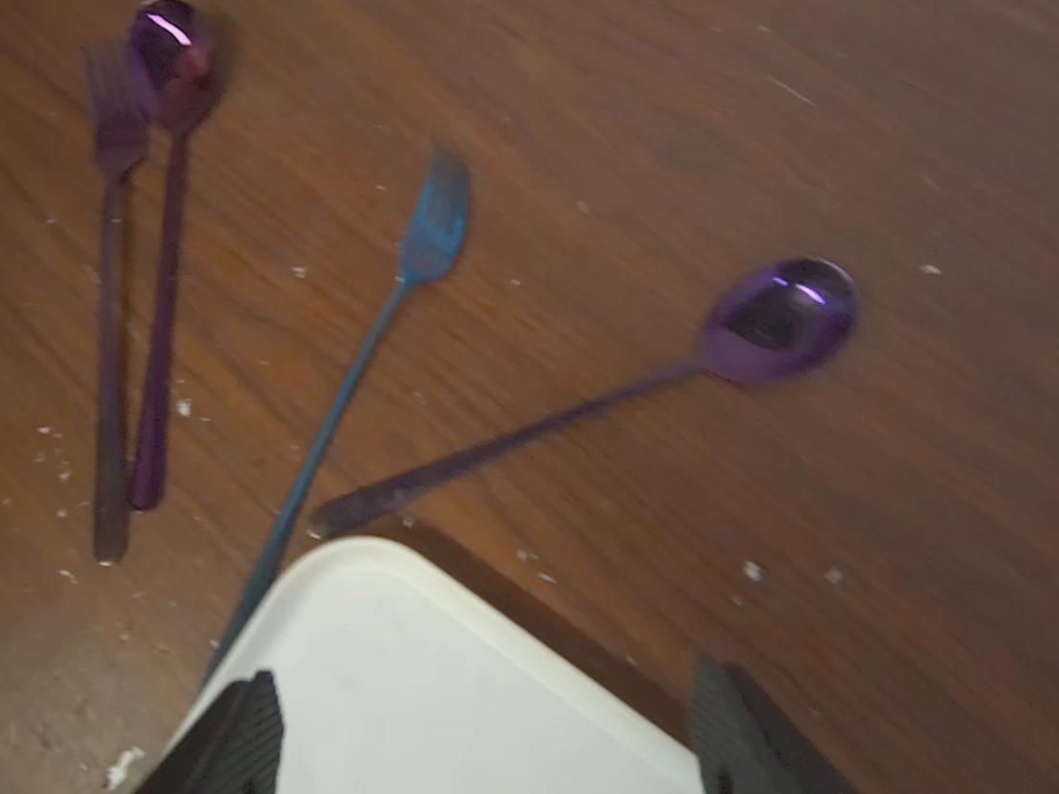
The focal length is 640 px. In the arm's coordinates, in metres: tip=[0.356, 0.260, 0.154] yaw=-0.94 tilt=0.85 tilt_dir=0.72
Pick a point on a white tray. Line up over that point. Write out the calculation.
White tray: at (476, 786)
Where the gripper would land: (490, 662)
Gap right in the image ≈ -0.005 m
Gap up in the image ≈ -0.034 m
Image right, in the arm's axes = (cos(yaw), sin(yaw)) = (cos(-0.94), sin(-0.94)) = (0.590, -0.808)
Image up, in the arm's axes = (-sin(yaw), cos(yaw)) = (0.808, 0.590)
Move = gap right × image right + gap up × image up = -0.005 × (0.590, -0.808) + (-0.034) × (0.808, 0.590) = (-0.030, -0.016) m
Goal = tip + move = (0.356, 0.260) + (-0.030, -0.016) = (0.326, 0.244) m
Distance to move = √((-0.030)² + (-0.016)²) = 0.034 m
Lined up before the move (within 0.02 m)? 0.034 ≥ 0.02, so no
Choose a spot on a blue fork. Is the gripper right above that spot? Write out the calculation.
Blue fork: at (438, 224)
Where the gripper would land: (490, 662)
Gap right in the image ≈ -0.020 m
Gap up in the image ≈ 0.153 m
Image right, in the arm's axes = (cos(yaw), sin(yaw)) = (cos(-0.94), sin(-0.94)) = (0.590, -0.808)
Image up, in the arm's axes = (-sin(yaw), cos(yaw)) = (0.808, 0.590)
Move = gap right × image right + gap up × image up = -0.020 × (0.590, -0.808) + 0.153 × (0.808, 0.590) = (0.112, 0.106) m
Goal = tip + move = (0.356, 0.260) + (0.112, 0.106) = (0.468, 0.366) m
Distance to move = √(0.112² + 0.106²) = 0.154 m
Lined up (within 0.02 m)? 0.154 ≥ 0.02, so no
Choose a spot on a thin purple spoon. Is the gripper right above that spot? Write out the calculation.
Thin purple spoon: at (171, 37)
Where the gripper would land: (490, 662)
Gap right in the image ≈ -0.137 m
Gap up in the image ≈ 0.234 m
Image right, in the arm's axes = (cos(yaw), sin(yaw)) = (cos(-0.94), sin(-0.94)) = (0.590, -0.808)
Image up, in the arm's axes = (-sin(yaw), cos(yaw)) = (0.808, 0.590)
Move = gap right × image right + gap up × image up = -0.137 × (0.590, -0.808) + 0.234 × (0.808, 0.590) = (0.108, 0.249) m
Goal = tip + move = (0.356, 0.260) + (0.108, 0.249) = (0.464, 0.509) m
Distance to move = √(0.108² + 0.249²) = 0.271 m
Lined up (within 0.02 m)? 0.271 ≥ 0.02, so no
